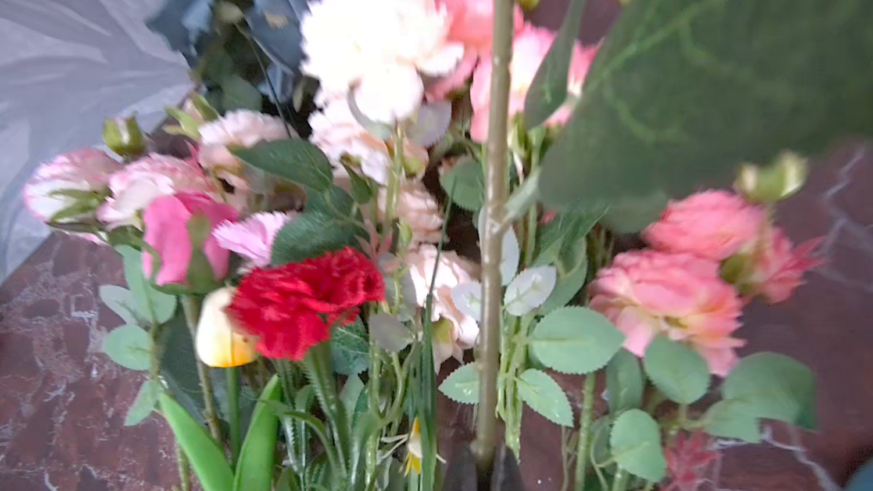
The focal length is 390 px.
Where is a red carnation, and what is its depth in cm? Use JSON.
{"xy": [289, 304], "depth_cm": 17.2}
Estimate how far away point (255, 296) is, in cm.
17.3
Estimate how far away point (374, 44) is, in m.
0.17
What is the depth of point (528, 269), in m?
0.20
